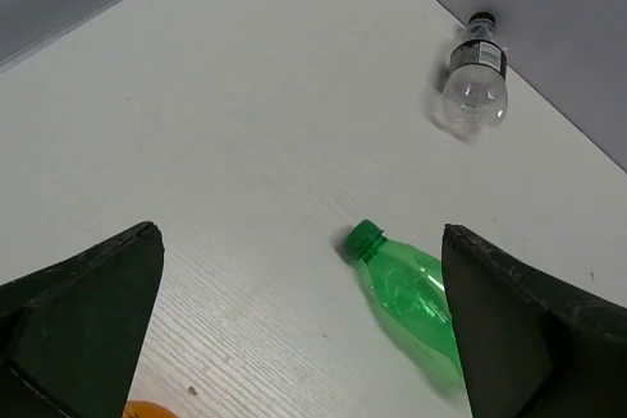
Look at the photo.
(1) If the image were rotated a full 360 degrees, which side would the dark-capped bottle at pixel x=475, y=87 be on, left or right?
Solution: right
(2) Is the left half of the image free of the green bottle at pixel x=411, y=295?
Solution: yes
